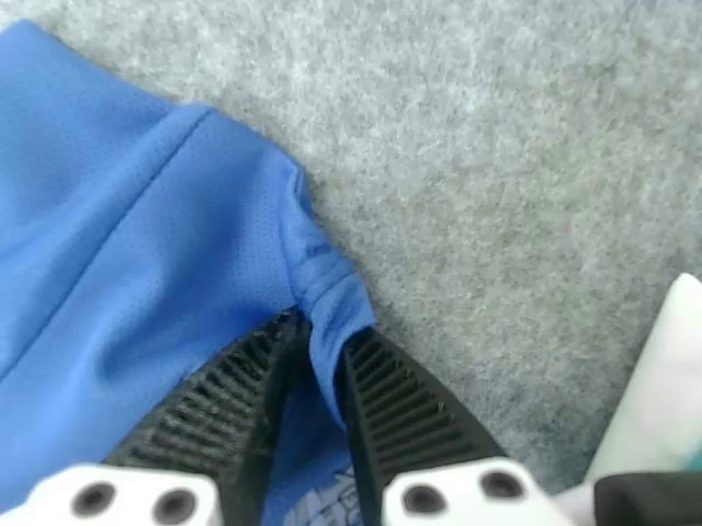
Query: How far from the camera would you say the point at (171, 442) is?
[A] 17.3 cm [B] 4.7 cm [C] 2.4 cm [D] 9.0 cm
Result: D
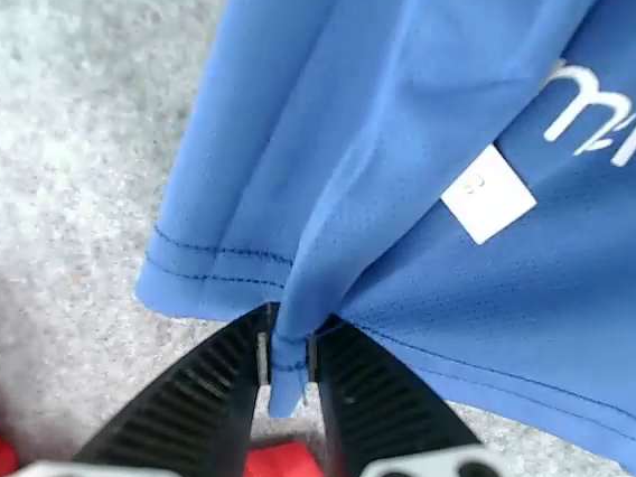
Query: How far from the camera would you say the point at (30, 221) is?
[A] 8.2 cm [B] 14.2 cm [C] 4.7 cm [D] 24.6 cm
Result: B
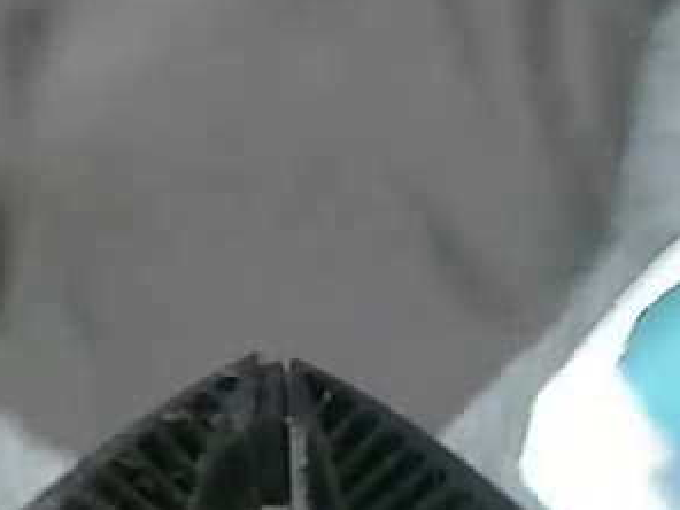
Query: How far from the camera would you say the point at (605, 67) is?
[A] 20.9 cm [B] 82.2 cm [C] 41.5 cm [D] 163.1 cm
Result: A
